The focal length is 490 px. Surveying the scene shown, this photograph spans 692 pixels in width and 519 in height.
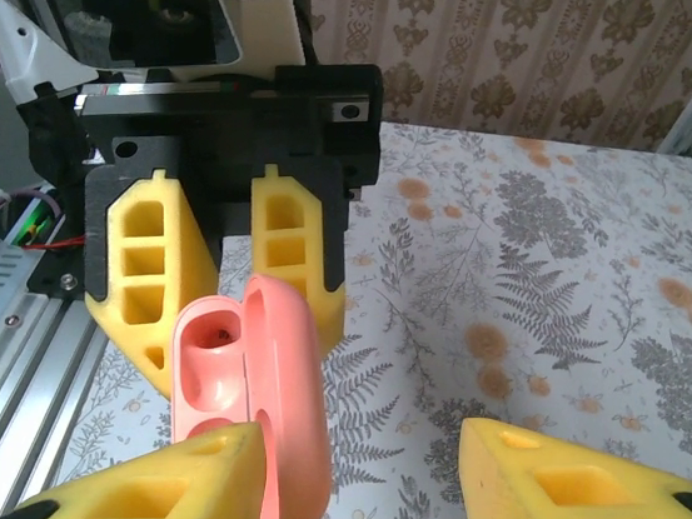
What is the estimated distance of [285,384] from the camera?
4.01 inches

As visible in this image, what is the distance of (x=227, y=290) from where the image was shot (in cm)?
44.8

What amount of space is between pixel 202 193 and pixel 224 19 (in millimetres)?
69

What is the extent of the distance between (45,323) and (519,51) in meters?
0.660

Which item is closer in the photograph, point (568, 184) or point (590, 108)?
point (568, 184)

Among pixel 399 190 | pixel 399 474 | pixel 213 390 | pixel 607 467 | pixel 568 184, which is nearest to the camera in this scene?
pixel 607 467

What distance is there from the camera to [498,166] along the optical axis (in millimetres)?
631

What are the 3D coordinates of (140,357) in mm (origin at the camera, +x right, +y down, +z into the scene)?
(-54, 25, 128)

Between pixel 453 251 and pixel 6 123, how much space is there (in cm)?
54.5

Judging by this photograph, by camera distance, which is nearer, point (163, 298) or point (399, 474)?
point (163, 298)

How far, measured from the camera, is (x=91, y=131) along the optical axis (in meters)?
0.148

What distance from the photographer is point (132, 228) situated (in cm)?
13.7

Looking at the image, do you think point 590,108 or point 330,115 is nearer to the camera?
point 330,115

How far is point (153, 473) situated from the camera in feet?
0.236

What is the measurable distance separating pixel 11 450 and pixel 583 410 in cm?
43.0

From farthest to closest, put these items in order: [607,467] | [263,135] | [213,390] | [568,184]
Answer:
[568,184] > [263,135] > [213,390] > [607,467]

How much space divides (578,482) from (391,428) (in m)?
0.317

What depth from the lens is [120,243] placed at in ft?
0.435

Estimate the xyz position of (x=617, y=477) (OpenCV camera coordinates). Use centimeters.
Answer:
(3.8, 3.0, 6.7)

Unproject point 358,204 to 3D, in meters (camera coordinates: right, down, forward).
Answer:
(0.014, -0.062, 0.551)

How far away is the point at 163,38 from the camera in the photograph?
113 millimetres

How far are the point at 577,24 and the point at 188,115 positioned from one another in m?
0.675

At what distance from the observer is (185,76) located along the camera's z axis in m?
0.154
